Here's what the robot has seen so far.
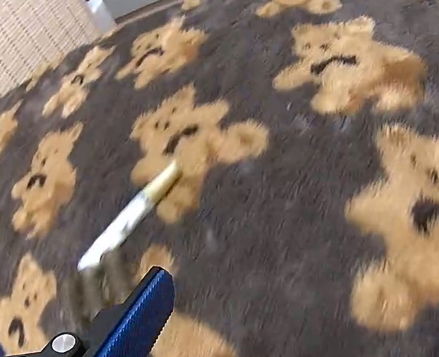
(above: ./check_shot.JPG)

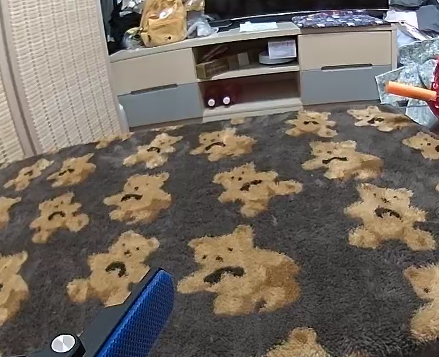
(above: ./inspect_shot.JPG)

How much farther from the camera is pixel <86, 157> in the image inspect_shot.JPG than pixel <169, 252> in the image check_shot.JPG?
48.3 cm
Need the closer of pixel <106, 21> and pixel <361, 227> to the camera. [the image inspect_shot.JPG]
pixel <361, 227>
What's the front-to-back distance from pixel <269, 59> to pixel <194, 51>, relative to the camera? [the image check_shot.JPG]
5.7 cm
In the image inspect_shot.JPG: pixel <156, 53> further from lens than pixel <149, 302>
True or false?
true
